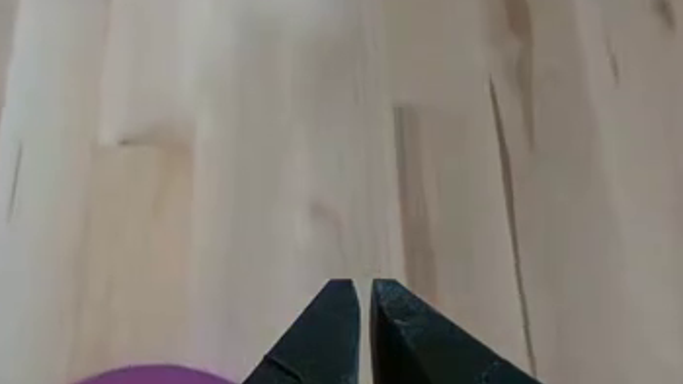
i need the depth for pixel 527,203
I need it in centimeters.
Somewhere near 26.4 cm.
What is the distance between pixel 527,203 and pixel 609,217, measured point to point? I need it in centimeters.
My estimate is 3.3 cm.
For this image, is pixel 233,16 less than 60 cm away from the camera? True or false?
true
